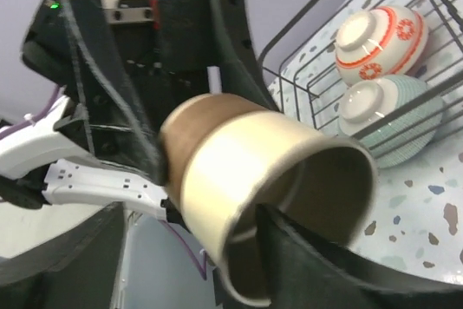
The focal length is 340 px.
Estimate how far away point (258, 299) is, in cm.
13.4
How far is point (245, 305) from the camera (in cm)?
50.4
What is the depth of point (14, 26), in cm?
64.2
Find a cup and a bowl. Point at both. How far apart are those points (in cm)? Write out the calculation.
Cup: pixel (238, 155), depth: about 12.2 cm
Bowl: pixel (381, 41), depth: about 39.3 cm
Gap across the image: about 24.8 cm
Depth gap = 39.3 - 12.2 = 27.1 cm
Distance = sqrt(gap across the image^2 + depth gap^2) = sqrt(24.8^2 + 27.1^2) = 36.7 cm
